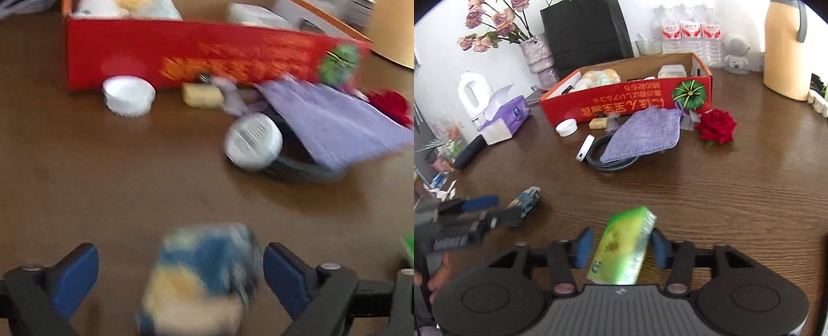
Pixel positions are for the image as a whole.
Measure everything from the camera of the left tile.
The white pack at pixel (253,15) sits 46 centimetres from the camera.
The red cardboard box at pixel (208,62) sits 32 centimetres from the camera.
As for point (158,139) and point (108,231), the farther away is point (158,139).
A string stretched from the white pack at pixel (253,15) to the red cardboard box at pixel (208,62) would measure 18 centimetres.
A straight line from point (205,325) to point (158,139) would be 17 centimetres long.
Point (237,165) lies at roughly 26 centimetres from the camera.
